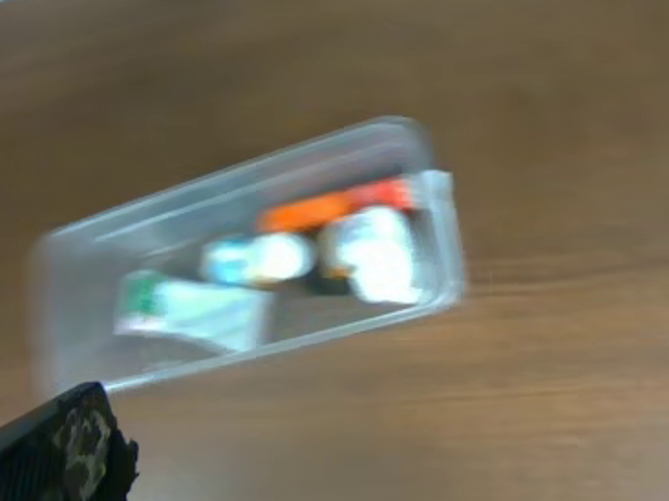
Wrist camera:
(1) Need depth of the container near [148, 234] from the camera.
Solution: Looking through the camera, the container near [148, 234] is about 50.7 centimeters away.
